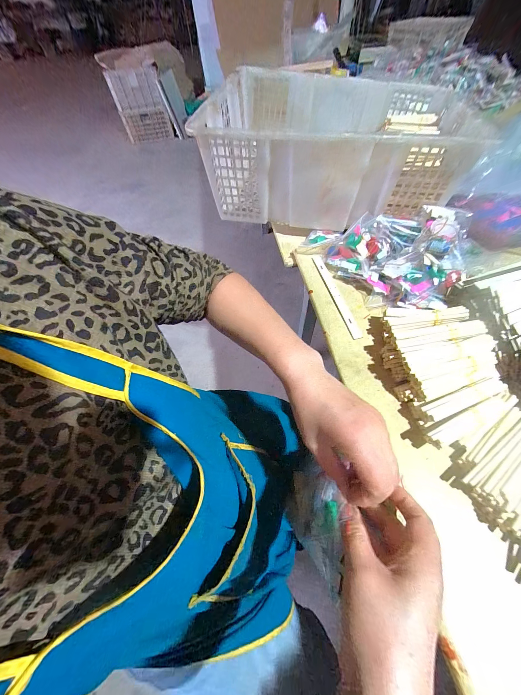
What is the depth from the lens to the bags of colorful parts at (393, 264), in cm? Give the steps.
Edges: (298, 251), (463, 260)
True span across the line of sight ≈ 29.0 cm
Span in the image = √((463 - 298)² + (260 - 251)²) = 165 px
Focal length ≈ 240 px
Distance = focal length × true span / span in the image = 240 × 29.0 / 165 = 42.2 cm
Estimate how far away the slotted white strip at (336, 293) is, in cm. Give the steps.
Edges: (314, 255), (359, 339)
True span across the line of sight ≈ 16.5 cm
Span in the image = √((359 - 314)² + (339 - 255)²) = 95 px
Distance = focal length × true span / span in the image = 240 × 16.5 / 95 = 41.7 cm
